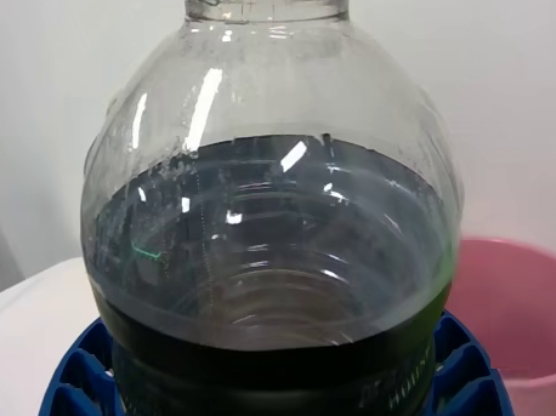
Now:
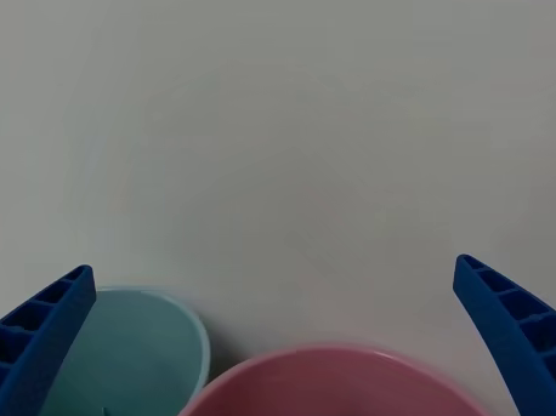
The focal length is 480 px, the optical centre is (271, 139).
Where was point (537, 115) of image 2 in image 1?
out of view
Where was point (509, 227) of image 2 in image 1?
out of view
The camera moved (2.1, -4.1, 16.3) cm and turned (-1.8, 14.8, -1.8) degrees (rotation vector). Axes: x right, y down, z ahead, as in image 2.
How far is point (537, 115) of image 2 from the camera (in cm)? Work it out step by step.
Match in image 1: out of view, so can't triangulate
Depth ≈ 20.8 cm
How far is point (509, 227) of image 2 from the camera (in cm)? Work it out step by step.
Match in image 1: out of view, so can't triangulate
Depth ≈ 22.8 cm
